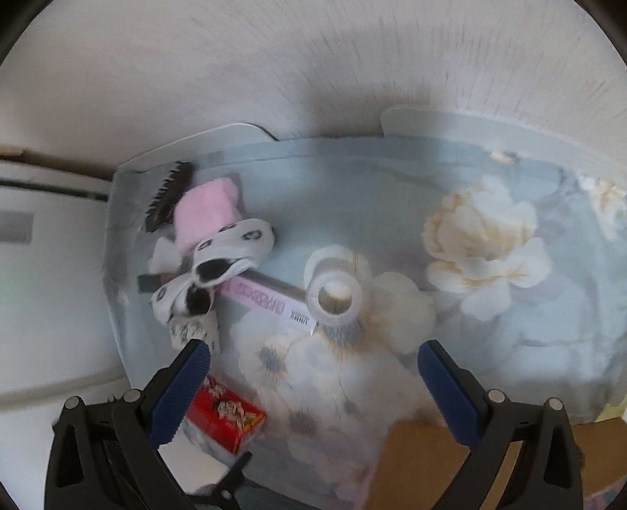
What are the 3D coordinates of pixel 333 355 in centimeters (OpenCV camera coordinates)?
(1.6, 7.9, 18.4)

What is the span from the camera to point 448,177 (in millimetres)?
164

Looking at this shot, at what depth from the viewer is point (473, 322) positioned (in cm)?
14.7

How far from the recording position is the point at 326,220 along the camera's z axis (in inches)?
7.45

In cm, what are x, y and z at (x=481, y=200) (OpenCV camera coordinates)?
(12.7, -4.3, 15.5)

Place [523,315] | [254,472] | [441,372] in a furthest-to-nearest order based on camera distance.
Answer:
[254,472] > [523,315] > [441,372]

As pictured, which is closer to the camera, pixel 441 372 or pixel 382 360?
pixel 441 372

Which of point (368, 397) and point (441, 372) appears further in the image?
point (368, 397)

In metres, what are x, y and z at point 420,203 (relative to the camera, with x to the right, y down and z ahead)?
(0.080, -0.039, 0.172)

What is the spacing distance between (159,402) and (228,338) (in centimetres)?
17.2

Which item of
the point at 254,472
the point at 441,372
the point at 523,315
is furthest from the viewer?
the point at 254,472

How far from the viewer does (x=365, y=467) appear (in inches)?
6.61

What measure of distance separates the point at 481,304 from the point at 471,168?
0.103m

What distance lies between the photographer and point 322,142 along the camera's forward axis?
18.9cm

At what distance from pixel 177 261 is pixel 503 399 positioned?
263mm

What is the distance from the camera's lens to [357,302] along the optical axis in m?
0.180

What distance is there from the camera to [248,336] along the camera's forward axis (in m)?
0.214

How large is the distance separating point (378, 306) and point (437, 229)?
0.071 metres

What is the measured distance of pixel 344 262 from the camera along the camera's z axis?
18.3 centimetres

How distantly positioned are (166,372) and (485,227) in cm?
20.9

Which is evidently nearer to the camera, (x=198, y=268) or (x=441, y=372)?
(x=441, y=372)

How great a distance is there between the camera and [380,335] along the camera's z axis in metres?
0.174

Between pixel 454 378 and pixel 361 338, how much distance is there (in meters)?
0.110
